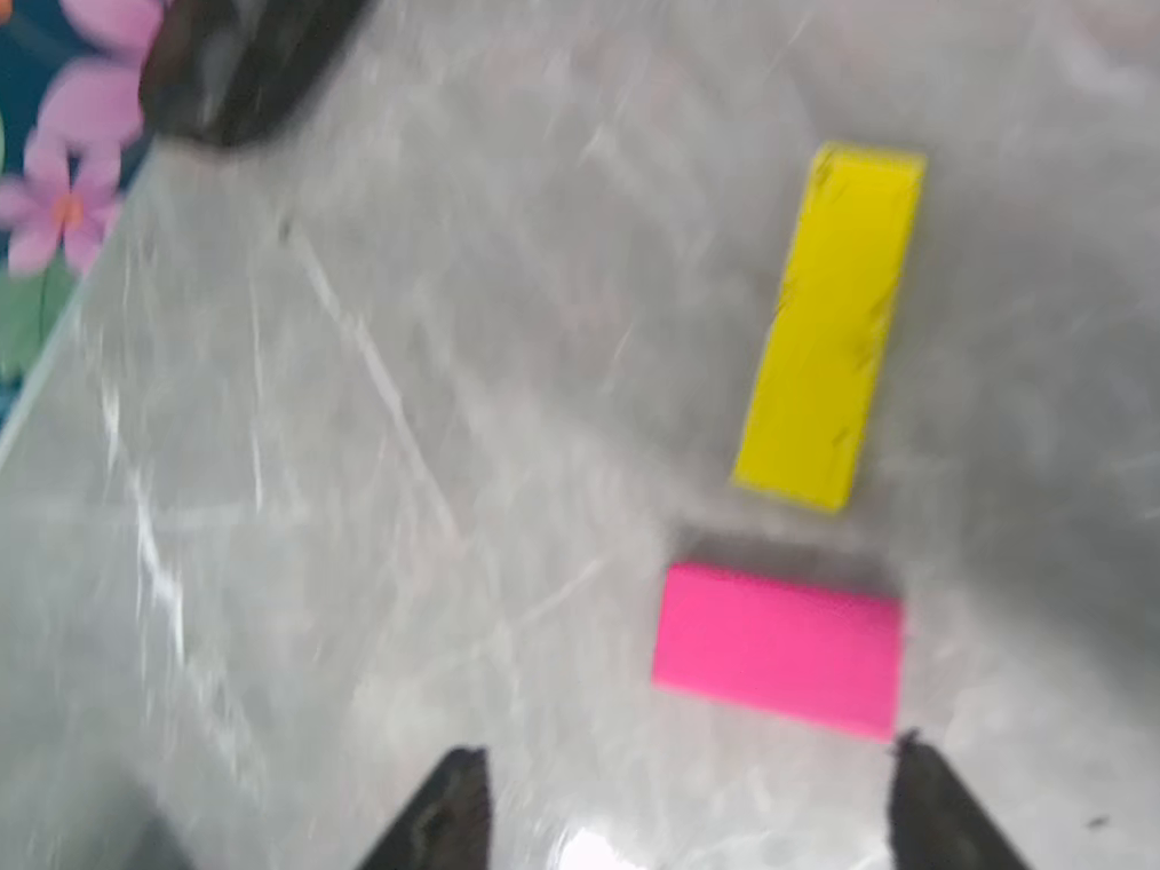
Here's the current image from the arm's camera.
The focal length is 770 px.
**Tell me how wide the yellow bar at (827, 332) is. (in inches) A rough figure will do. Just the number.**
1

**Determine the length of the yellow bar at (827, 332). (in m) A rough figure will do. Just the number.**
0.09

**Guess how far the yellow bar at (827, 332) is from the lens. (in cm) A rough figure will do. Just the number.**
20

